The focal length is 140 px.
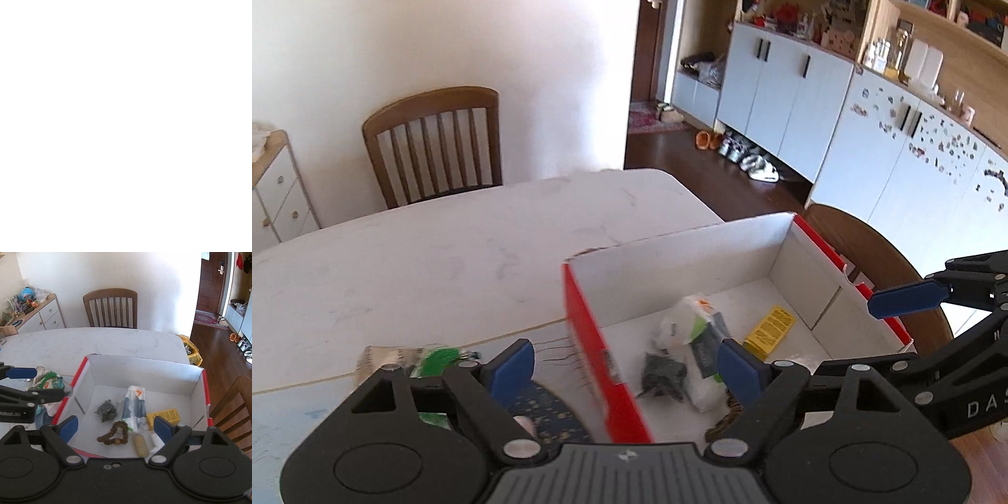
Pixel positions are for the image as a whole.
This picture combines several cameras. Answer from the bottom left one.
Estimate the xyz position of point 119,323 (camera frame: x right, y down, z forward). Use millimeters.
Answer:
(-54, -495, 1249)

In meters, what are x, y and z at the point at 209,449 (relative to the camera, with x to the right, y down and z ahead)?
(0.043, 0.035, 0.057)

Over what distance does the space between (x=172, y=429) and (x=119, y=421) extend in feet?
0.618

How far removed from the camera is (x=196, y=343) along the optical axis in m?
1.781

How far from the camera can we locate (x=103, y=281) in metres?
1.011

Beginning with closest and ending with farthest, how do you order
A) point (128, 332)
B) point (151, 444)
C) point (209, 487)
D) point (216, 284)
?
point (209, 487) → point (151, 444) → point (128, 332) → point (216, 284)

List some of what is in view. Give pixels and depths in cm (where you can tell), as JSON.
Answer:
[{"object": "white wad", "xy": [155, 443], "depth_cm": 27.5}, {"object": "green-and-foil snack bag", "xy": [48, 381], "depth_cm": 38.0}, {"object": "brown coiled band", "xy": [116, 435]}, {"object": "yellow carton", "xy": [164, 417]}, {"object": "white table", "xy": [100, 343], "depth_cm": 54.8}, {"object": "cardboard box", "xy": [196, 380], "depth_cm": 31.9}]

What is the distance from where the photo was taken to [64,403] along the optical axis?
25.5 centimetres

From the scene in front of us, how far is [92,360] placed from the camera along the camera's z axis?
1.127ft

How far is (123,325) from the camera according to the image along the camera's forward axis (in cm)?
124.9

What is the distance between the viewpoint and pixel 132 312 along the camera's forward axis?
3.750 ft

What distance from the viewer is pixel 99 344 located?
54.6 centimetres

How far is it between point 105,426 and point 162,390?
174mm

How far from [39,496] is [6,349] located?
0.928 m

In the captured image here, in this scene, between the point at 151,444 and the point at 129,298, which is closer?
the point at 151,444

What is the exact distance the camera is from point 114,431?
0.266 metres

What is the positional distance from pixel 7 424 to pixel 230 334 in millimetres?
2941

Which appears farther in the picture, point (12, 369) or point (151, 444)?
point (151, 444)
